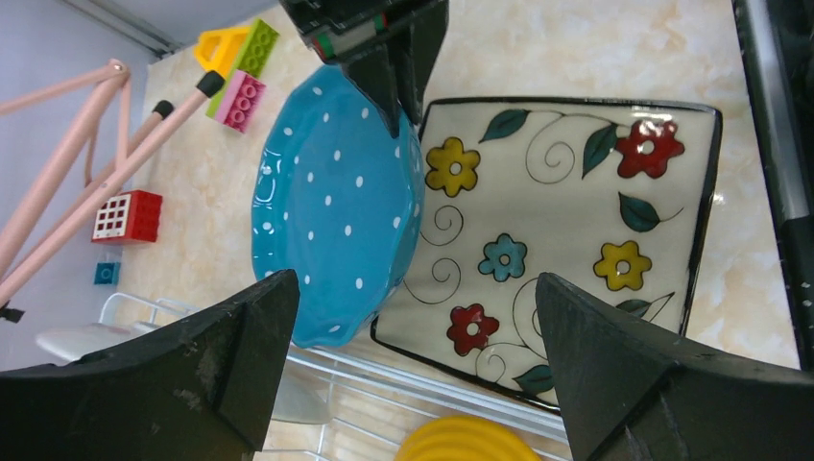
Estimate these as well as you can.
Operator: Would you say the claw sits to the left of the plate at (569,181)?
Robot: Yes.
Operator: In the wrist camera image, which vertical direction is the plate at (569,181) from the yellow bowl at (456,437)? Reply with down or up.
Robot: up
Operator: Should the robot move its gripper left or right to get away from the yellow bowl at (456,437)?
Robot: left
